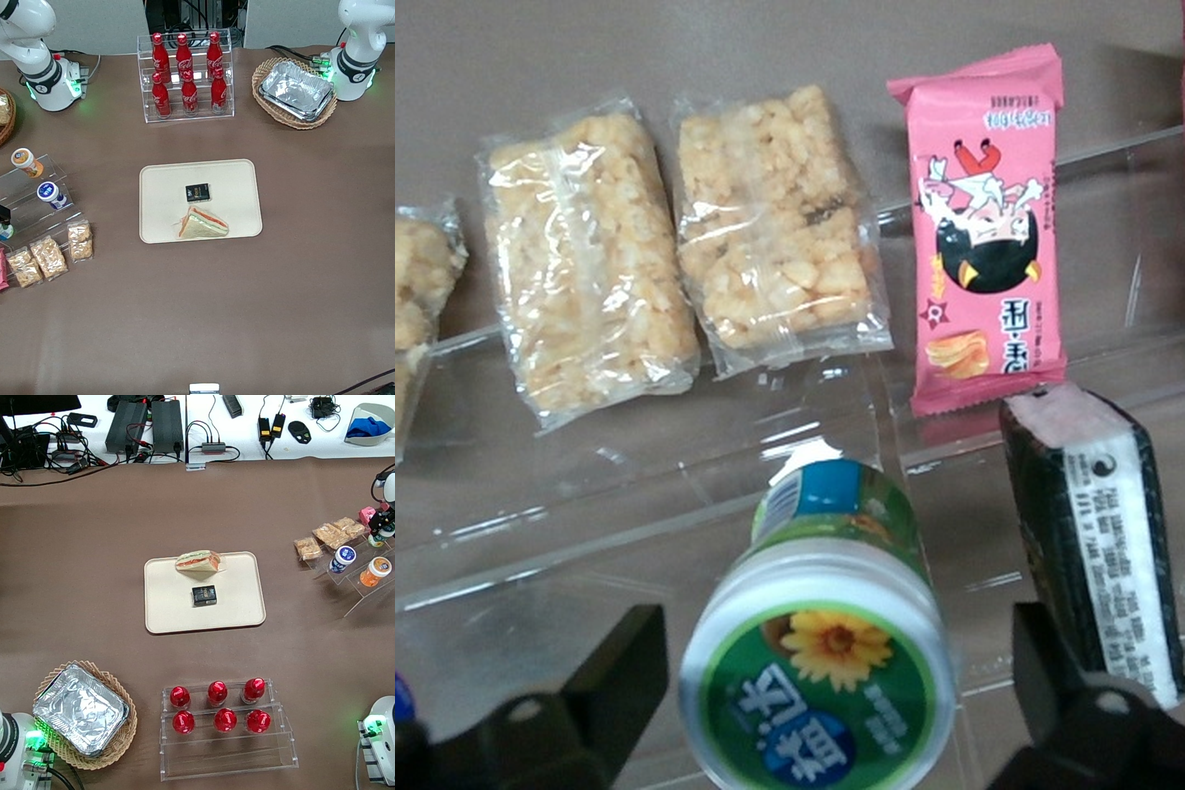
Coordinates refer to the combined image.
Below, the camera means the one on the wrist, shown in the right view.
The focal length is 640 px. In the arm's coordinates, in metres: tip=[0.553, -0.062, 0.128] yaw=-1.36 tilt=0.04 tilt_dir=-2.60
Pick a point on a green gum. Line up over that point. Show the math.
Green gum: at (820, 667)
Spot straight below the gripper: (844, 613)
Error right in the picture ~ -0.002 m
Error up in the picture ~ 0.008 m, ignoring height (the point only appears below the landing spot because of the viewpoint)
Picture right, in the arm's axes = (cos(yaw), sin(yaw)) = (cos(-1.36), sin(-1.36)) = (0.209, -0.978)
Picture up, in the arm's axes = (-sin(yaw), cos(yaw)) = (0.978, 0.209)
Move = error right * picture right + error up * picture up = -0.002 * (0.209, -0.978) + 0.008 * (0.978, 0.209) = (0.007, 0.004) m
Goal = tip + move = (0.553, -0.062) + (0.007, 0.004) = (0.560, -0.058) m
Length of the move = sqrt(0.007**2 + 0.004**2) = 0.008 m
Lined up to begin with (within 0.02 m)? 0.008 < 0.02, so yes
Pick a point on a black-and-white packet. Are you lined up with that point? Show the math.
Black-and-white packet: at (1100, 545)
Spot straight below the gripper: (844, 613)
Error right in the picture ~ 0.060 m
Error up in the picture ~ 0.018 m
Picture right, in the arm's axes = (cos(yaw), sin(yaw)) = (cos(-1.36), sin(-1.36)) = (0.209, -0.978)
Picture up, in the arm's axes = (-sin(yaw), cos(yaw)) = (0.978, 0.209)
Move = error right * picture right + error up * picture up = 0.060 * (0.209, -0.978) + 0.018 * (0.978, 0.209) = (0.030, -0.055) m
Goal = tip + move = (0.553, -0.062) + (0.030, -0.055) = (0.583, -0.117) m
Length of the move = sqrt(0.030**2 + (-0.055)**2) = 0.063 m
Lined up (within 0.02 m)? 0.063 >= 0.02, so no
